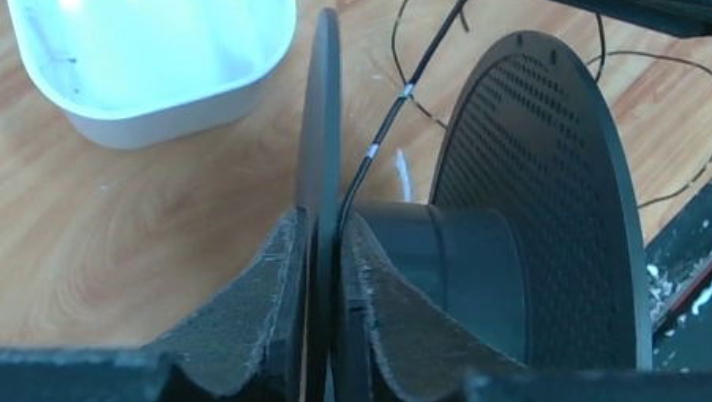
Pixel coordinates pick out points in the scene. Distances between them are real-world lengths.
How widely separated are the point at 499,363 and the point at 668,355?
12.82 inches

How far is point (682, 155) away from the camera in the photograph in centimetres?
38.6

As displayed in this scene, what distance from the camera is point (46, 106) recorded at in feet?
1.018

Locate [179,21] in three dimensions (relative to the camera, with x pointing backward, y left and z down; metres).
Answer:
(-0.327, 0.087, -0.089)

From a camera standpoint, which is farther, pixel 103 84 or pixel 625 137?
pixel 625 137

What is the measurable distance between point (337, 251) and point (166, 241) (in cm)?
20.1

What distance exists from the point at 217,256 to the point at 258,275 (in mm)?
219

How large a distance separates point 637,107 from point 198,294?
0.844 feet

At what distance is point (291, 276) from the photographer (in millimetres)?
108

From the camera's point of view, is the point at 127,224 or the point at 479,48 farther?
the point at 479,48

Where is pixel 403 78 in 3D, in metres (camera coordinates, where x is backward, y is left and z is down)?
(-0.353, -0.024, -0.064)

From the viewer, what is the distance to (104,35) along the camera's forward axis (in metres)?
0.318

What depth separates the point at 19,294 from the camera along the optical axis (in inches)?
11.72

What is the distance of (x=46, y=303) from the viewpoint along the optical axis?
30.0 cm

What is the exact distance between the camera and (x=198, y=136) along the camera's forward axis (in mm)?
325

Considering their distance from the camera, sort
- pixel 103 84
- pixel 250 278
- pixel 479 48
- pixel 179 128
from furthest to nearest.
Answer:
pixel 479 48, pixel 103 84, pixel 179 128, pixel 250 278

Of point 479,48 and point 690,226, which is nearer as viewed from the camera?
point 479,48

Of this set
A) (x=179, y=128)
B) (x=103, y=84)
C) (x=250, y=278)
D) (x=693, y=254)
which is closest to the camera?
(x=250, y=278)

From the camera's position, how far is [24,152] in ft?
1.002

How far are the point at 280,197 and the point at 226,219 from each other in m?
0.028

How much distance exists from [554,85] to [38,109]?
243 millimetres

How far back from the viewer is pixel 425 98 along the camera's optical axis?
35.5cm

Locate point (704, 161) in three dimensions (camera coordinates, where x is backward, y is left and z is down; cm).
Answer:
(-39.0, -19.6, -2.3)
